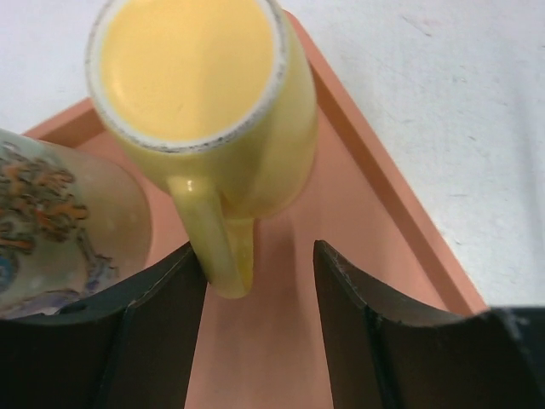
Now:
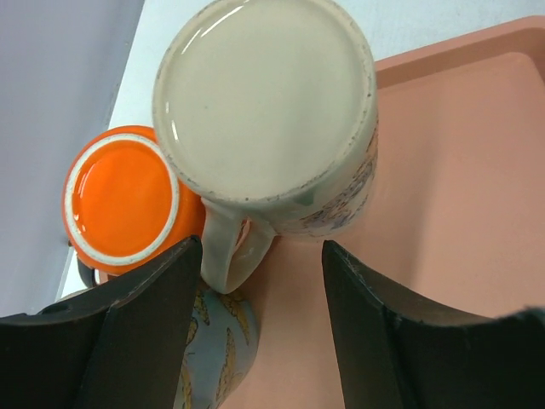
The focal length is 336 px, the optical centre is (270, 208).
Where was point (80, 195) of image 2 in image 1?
out of view
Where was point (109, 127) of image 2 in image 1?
out of view
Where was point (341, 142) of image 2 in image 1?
moved
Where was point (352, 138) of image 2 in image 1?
moved
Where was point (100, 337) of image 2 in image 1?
on the gripper
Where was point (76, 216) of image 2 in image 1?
out of view
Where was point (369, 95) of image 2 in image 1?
moved
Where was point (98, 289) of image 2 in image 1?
on the gripper
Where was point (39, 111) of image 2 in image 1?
out of view
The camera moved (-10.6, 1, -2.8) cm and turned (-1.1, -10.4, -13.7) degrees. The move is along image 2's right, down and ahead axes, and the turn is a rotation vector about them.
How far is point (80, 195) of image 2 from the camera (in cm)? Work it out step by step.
Same point in image 1: out of view, so can't triangulate
Depth ≈ 17.7 cm
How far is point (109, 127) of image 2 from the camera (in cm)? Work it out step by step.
Same point in image 1: out of view, so can't triangulate
Depth ≈ 30.2 cm
